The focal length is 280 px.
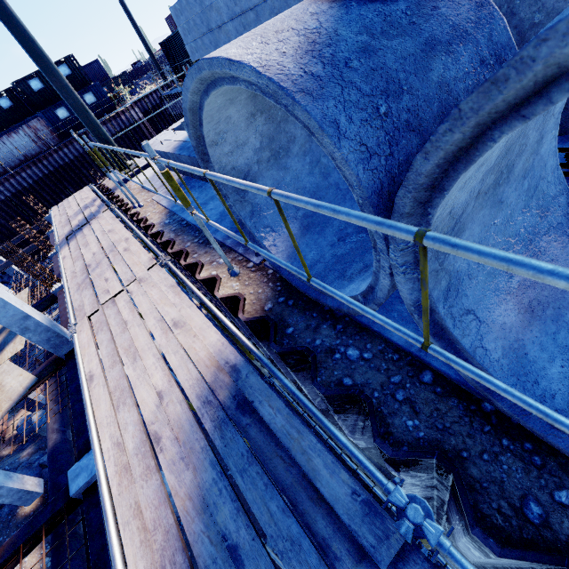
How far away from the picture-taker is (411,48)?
1.16 meters

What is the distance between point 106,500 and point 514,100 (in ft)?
9.90

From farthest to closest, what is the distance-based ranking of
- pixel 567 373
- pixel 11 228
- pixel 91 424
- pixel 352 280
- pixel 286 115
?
pixel 11 228
pixel 91 424
pixel 286 115
pixel 352 280
pixel 567 373

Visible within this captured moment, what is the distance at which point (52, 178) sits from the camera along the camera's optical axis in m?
25.9

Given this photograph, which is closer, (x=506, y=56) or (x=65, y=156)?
(x=506, y=56)

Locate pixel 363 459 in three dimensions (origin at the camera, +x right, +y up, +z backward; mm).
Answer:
(460, -1022, -1665)

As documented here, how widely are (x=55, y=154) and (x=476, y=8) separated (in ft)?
111

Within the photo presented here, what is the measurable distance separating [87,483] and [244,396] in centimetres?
595

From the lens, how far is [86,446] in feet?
21.1

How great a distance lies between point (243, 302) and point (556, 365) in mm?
2163

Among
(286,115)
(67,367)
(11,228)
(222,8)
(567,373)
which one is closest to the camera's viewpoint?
(567,373)

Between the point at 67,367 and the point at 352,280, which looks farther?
the point at 67,367

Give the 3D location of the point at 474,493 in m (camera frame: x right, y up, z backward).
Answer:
(0.88, -0.97, -1.32)

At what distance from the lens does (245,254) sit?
10.5 feet

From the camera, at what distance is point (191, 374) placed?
2.51 m

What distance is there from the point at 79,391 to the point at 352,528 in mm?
8829

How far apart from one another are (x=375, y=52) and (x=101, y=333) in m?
3.79

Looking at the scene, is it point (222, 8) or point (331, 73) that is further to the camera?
point (222, 8)

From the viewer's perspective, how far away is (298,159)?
8.66ft

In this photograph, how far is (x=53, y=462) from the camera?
9.01 meters

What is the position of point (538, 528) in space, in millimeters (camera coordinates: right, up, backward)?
(1060, -1019, -1188)

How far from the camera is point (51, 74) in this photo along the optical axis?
20.7 ft

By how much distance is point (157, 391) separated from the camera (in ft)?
8.23
